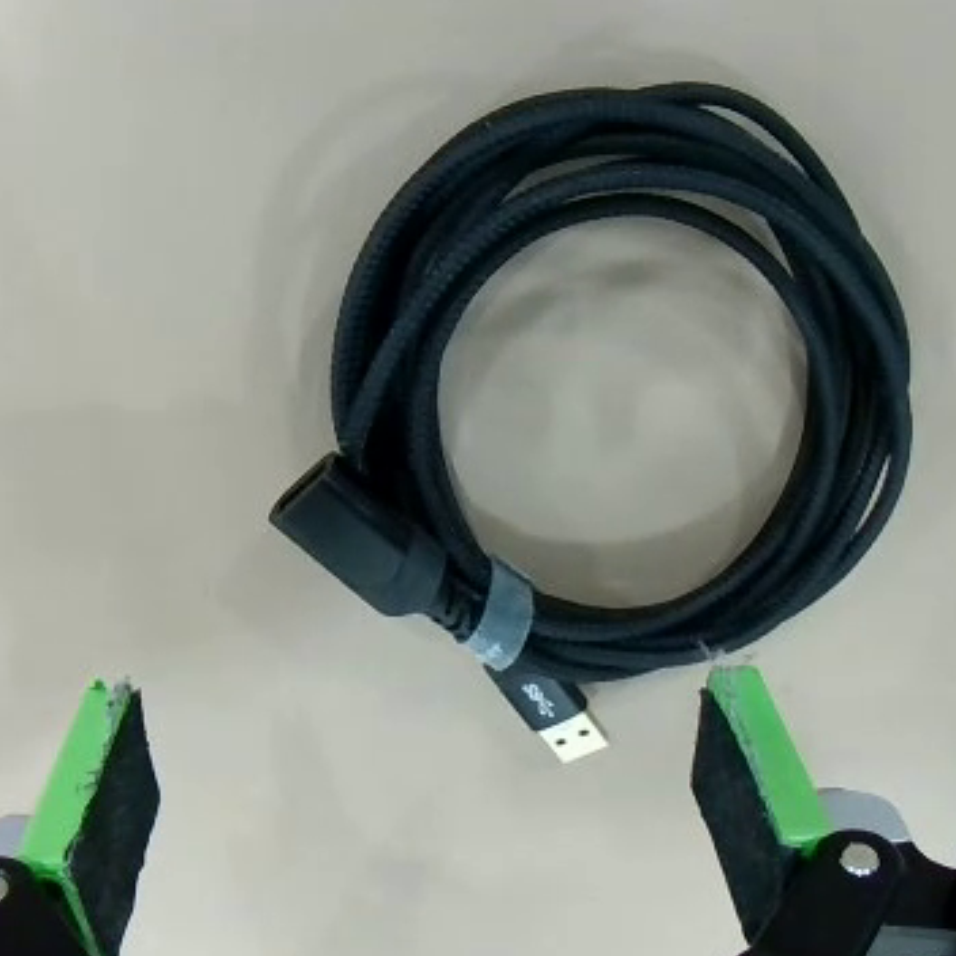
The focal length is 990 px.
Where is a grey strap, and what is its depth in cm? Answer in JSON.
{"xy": [509, 615], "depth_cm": 19.0}
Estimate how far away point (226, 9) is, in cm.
17.8
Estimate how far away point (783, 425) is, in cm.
21.0
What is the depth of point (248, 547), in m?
0.207
